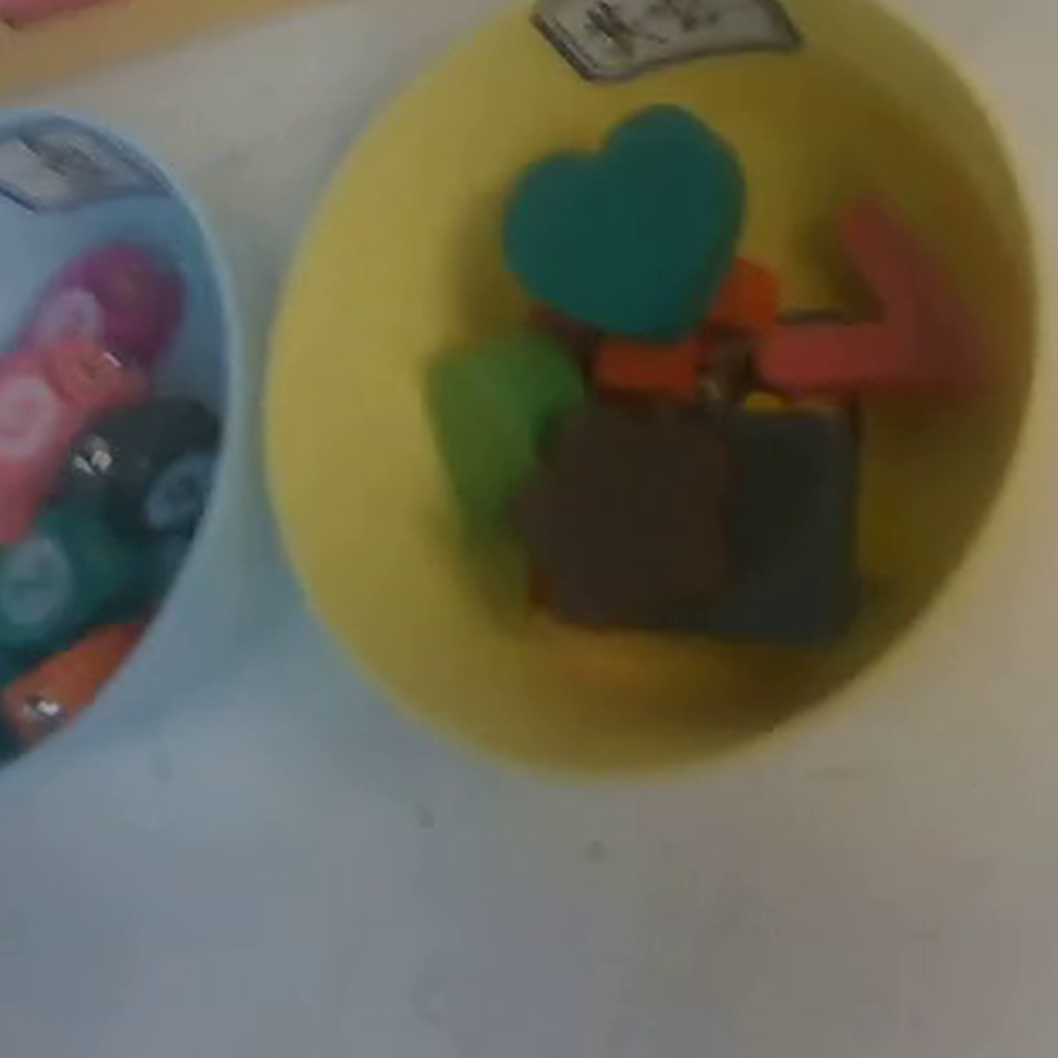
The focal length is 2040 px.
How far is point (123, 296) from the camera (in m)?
0.380
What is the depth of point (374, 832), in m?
0.352
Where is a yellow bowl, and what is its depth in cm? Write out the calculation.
Position in the image: (859, 110)
Edges: (359, 659), (949, 69)
Apparent size = √((949 − 359)² + (659 − 69)²) = 834 px
Real size ≈ 12.5 cm
Distance = focal length × real size ÷ apparent size = 2040 × 12.5 ÷ 834 = 30.6 cm
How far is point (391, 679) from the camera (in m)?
0.310
